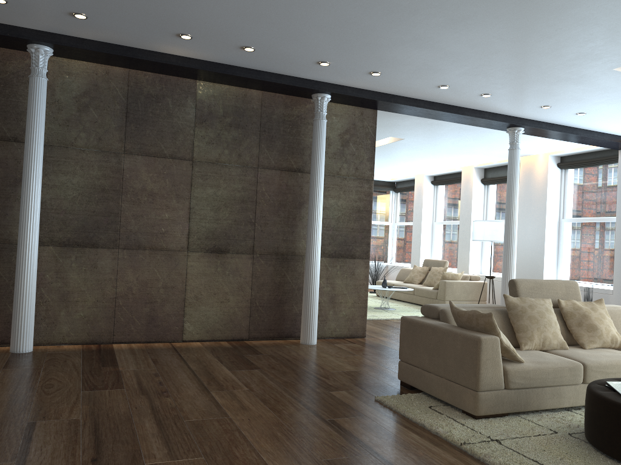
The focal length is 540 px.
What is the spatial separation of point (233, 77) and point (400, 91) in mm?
1952

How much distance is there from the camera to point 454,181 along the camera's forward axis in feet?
41.5

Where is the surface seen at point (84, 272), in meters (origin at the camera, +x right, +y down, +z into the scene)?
(-2.31, 0.41, 5.51)

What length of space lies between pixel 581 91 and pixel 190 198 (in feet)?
14.7

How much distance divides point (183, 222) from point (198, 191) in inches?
15.0

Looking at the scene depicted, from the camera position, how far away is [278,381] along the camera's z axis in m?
4.49

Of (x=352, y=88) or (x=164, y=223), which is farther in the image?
(x=352, y=88)

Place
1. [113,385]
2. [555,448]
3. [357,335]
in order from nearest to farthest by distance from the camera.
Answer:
[555,448] < [113,385] < [357,335]

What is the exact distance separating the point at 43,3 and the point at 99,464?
3630mm

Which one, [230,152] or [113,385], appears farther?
[230,152]

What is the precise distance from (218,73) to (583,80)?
380cm

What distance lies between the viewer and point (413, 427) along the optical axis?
350 cm

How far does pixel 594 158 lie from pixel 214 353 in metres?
7.43

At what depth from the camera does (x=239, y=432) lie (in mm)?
3258

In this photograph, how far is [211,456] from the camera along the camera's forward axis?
2.88 metres

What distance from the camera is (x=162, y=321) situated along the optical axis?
582 centimetres

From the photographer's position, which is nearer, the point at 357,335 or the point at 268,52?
the point at 268,52

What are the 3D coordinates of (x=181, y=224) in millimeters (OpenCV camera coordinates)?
(-1412, -90, 5894)

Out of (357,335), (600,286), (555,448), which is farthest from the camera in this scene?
(600,286)

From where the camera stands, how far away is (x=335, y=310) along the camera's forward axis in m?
6.63

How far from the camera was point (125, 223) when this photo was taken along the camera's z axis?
5667 mm

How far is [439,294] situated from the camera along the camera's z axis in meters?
10.2

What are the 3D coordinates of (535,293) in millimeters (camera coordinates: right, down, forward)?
(2006, 543, 4788)
